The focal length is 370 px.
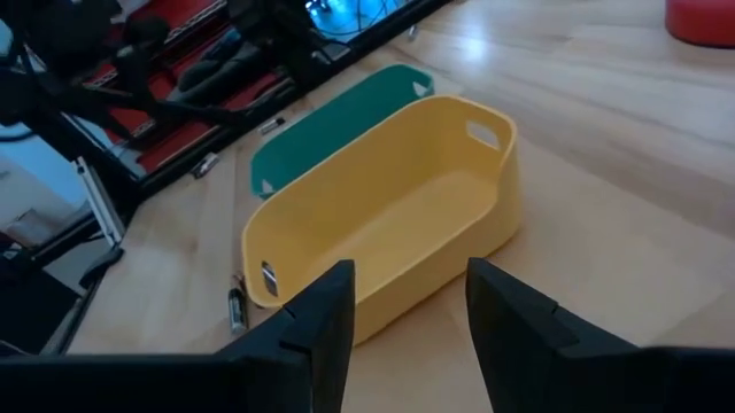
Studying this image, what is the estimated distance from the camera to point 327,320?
0.070 metres

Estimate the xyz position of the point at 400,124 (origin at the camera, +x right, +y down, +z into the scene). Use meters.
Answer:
(0.019, -0.055, 0.246)

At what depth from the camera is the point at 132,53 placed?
15.96 inches

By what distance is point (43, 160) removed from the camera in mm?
3399

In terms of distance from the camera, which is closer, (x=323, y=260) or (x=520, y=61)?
(x=323, y=260)

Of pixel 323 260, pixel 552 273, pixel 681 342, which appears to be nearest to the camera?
pixel 681 342

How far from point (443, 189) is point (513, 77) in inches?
6.05

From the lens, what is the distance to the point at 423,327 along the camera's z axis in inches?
7.58

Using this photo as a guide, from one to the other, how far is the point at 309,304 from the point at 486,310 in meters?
0.041

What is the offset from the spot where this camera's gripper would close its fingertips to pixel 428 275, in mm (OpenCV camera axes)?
(18, 14, 72)

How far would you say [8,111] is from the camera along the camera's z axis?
341 millimetres

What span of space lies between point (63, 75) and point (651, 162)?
1.645ft

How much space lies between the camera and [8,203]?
3.206 m

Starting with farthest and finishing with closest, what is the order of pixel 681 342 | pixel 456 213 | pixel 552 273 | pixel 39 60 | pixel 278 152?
pixel 39 60
pixel 278 152
pixel 456 213
pixel 552 273
pixel 681 342

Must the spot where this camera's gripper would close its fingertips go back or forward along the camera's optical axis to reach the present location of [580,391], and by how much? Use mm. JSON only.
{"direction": "back", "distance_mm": 55}

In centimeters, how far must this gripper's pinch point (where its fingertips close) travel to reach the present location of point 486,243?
9.2

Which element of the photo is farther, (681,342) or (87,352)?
(87,352)

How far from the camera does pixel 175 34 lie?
6.987ft

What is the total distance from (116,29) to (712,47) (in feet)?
1.766

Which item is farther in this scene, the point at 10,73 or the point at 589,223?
the point at 10,73

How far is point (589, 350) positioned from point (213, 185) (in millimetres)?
524

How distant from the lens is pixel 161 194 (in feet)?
1.980

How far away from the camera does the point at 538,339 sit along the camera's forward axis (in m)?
0.065

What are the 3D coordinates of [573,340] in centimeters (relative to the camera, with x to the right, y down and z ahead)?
(3.3, 2.2, 6.1)

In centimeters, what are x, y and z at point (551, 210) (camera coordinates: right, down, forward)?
(10.1, 0.1, 20.8)

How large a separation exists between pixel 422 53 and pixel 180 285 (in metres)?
0.403

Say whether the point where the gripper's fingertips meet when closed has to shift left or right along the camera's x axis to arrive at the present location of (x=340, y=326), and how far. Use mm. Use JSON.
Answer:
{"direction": "left", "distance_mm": 17}
